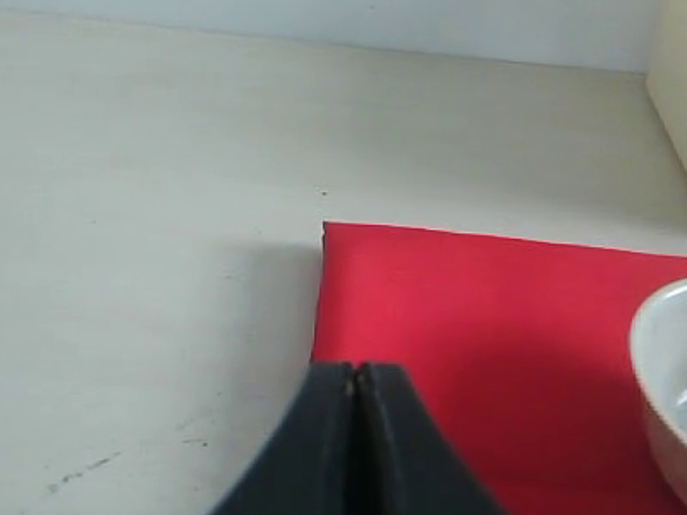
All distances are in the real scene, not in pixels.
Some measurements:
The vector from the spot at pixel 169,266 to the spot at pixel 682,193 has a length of thirty-two centimetres.
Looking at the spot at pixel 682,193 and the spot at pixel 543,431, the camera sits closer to the spot at pixel 543,431.
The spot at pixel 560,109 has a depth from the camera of sixty-one centimetres.
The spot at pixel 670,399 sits thirty-five centimetres from the camera.
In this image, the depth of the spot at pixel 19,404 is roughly thirty-six centimetres.
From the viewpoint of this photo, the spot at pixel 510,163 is fifty-four centimetres away.
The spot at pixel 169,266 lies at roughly forty-three centimetres from the camera.
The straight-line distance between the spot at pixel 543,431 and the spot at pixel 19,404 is twenty-one centimetres.
